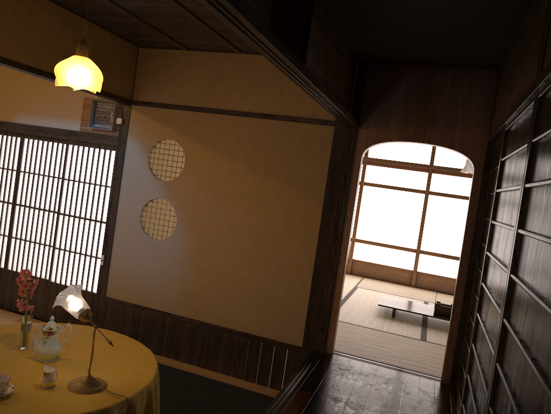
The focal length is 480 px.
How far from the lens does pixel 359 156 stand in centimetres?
417

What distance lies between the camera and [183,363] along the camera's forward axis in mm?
4653

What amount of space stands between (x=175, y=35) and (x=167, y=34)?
0.07 metres

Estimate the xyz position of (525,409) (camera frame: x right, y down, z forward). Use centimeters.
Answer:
(79, 68, 151)

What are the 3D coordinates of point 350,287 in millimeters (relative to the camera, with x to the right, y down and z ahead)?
(1145, 1429, 7273)

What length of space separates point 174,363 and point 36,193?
2.47m

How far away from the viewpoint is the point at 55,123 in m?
5.22

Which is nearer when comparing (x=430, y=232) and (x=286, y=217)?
(x=286, y=217)

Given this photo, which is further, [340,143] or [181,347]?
[181,347]

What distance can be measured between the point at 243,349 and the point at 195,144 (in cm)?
201

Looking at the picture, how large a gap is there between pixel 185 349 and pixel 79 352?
189 centimetres

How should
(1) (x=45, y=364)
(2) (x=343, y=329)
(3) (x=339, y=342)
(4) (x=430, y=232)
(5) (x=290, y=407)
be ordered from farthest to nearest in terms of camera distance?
(4) (x=430, y=232)
(2) (x=343, y=329)
(3) (x=339, y=342)
(5) (x=290, y=407)
(1) (x=45, y=364)

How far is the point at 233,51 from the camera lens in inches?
179

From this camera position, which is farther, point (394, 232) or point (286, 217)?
point (394, 232)

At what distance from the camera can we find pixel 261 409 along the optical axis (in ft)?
12.9

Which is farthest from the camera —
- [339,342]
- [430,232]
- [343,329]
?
[430,232]

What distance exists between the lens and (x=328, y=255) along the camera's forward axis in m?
4.23

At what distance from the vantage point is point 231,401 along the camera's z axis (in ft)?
13.2

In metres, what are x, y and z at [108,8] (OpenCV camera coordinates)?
(-1.32, -1.46, 3.77)

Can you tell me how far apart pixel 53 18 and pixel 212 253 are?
7.96 feet

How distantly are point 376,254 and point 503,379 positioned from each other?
10535mm

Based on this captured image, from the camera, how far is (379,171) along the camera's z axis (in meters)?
12.3
